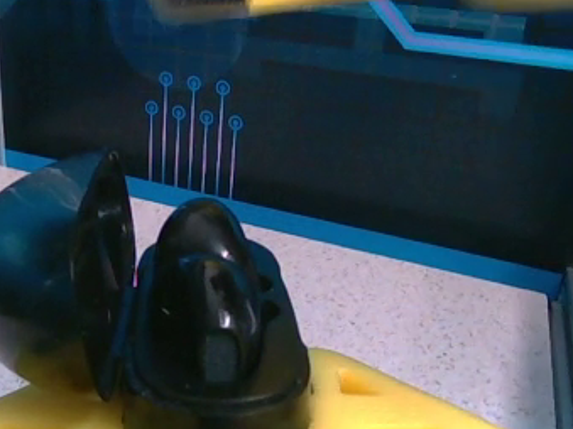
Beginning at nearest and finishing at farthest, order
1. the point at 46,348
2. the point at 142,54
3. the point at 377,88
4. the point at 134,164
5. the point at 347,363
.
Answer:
the point at 46,348
the point at 347,363
the point at 377,88
the point at 142,54
the point at 134,164

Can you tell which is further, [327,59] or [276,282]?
[327,59]

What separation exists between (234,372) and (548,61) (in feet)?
2.099

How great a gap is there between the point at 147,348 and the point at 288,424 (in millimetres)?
16

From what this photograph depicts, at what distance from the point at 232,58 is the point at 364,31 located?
150 millimetres

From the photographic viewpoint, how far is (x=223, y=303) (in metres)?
0.066

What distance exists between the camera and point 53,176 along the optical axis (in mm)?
74

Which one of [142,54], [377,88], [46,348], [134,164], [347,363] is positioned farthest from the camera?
[134,164]

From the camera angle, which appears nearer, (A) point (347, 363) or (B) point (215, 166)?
(A) point (347, 363)

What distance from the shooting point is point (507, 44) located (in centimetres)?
63.8

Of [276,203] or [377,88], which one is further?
[276,203]

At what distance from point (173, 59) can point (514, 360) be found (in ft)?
1.539

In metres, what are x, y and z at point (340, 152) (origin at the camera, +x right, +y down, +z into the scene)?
(0.058, -0.069, 0.733)

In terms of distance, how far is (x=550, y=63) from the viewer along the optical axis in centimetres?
63.3

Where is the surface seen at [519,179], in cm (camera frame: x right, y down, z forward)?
(23.0, -3.6, 68.5)

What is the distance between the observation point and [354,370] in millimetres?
82

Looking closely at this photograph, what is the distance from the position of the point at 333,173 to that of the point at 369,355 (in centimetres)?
25.7

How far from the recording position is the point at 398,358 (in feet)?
1.773

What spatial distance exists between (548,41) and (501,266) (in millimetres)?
232

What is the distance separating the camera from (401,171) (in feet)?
2.358

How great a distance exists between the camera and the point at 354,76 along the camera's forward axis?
694 millimetres

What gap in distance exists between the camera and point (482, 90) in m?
0.661

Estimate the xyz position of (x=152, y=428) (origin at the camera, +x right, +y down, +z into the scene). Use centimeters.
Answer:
(-1.3, 2.0, 6.4)
